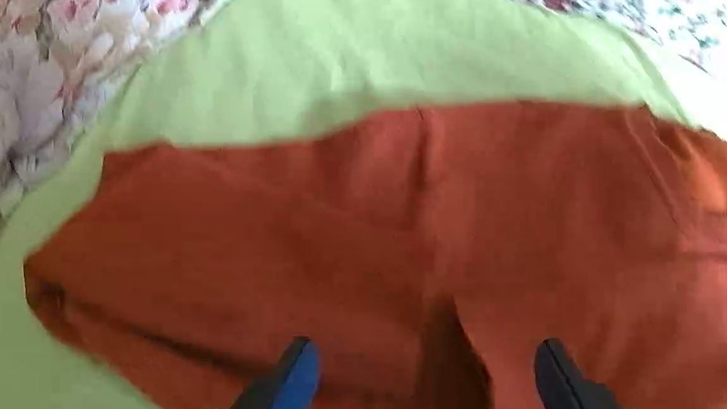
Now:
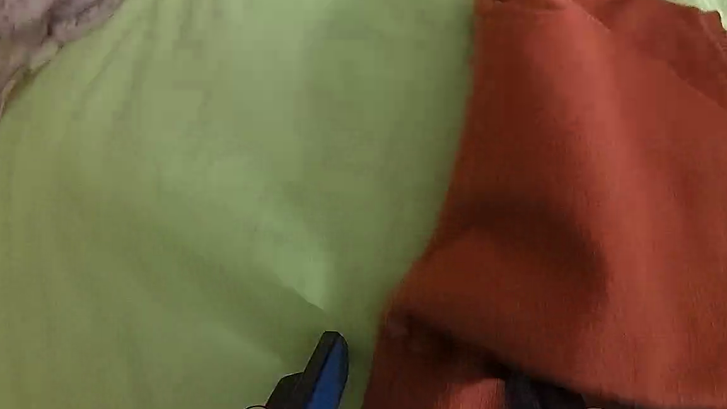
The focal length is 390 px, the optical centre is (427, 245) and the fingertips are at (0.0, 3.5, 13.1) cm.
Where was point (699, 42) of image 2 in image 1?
[625, 150]
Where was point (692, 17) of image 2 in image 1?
[618, 120]
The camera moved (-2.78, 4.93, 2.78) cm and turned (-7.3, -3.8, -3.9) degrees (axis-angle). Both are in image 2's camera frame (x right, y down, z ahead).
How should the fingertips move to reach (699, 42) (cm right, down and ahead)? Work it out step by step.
Match in image 1: (625, 150)
Lens distortion: too large to triangulate
Depth ≈ 17.8 cm
Right of the camera ≈ 17.3 cm
Down from the camera ≈ -12.9 cm
Offset = (right, down, depth) - fingertips = (17.3, -12.9, 17.8) - (0.0, 3.5, 13.1) = (17.3, -16.4, 4.7) cm
Would the fingertips close on that exact spot? no
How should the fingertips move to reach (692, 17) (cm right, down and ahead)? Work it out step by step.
Match in image 1: (618, 120)
Lens distortion: too large to triangulate
Depth ≈ 18.5 cm
Right of the camera ≈ 18.0 cm
Down from the camera ≈ -15.5 cm
Offset = (right, down, depth) - fingertips = (18.0, -15.5, 18.5) - (0.0, 3.5, 13.1) = (18.0, -19.0, 5.4) cm
Would the fingertips close on that exact spot? no
